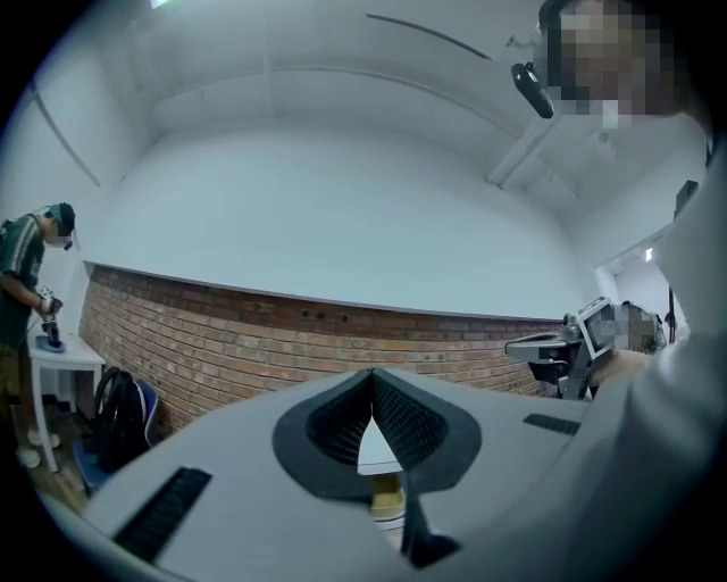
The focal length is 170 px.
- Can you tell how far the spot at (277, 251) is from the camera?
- 74.1cm
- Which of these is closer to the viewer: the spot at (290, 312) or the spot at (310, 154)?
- the spot at (290, 312)
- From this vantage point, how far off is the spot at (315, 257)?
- 76.9cm
